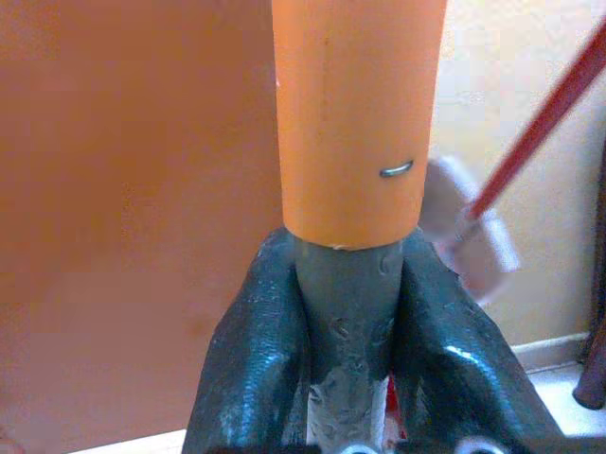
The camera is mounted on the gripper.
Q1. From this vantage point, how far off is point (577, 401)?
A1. 83.5cm

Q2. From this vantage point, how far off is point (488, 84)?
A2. 54.6cm

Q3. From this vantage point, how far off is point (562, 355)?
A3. 88.9cm

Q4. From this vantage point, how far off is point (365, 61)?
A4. 5.4cm

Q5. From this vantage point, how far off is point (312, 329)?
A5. 7.3cm

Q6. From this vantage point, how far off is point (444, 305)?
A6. 6.4cm

